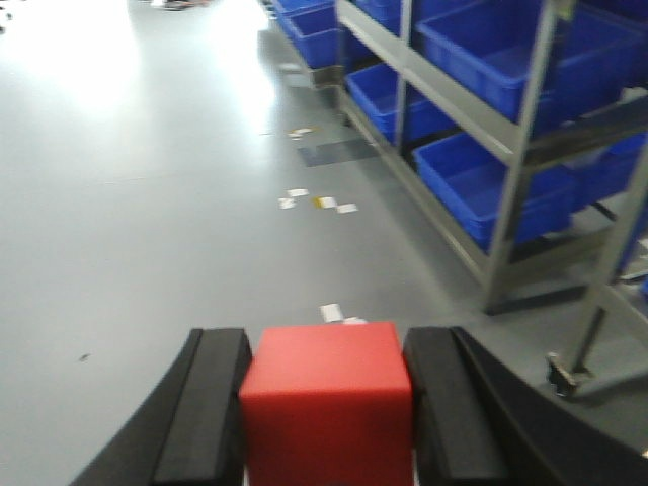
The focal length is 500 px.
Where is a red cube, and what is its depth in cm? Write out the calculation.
Pixel: (327, 389)
Edge pixels: (242, 405), (411, 403)
Size in the image = √((411 - 242)² + (405 - 403)²) = 169 px
Real size ≈ 3.2 cm
Depth = focal length × real size / size in the image = 500 × 3.2 / 169 = 9.5 cm
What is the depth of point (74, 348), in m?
1.38
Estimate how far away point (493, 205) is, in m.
1.61
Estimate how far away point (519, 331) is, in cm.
143.1
